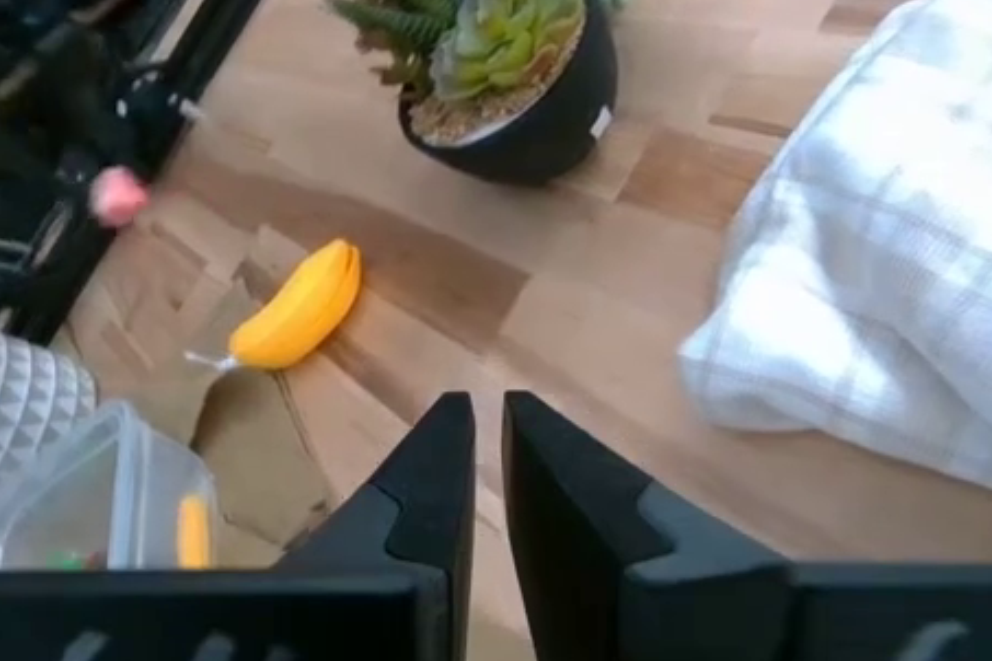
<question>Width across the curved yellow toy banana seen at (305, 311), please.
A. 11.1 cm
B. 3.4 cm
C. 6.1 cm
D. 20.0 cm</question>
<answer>B</answer>
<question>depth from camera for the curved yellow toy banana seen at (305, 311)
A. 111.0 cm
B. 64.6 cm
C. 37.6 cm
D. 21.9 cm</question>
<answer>C</answer>
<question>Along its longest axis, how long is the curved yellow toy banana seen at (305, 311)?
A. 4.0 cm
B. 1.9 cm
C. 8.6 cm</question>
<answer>C</answer>
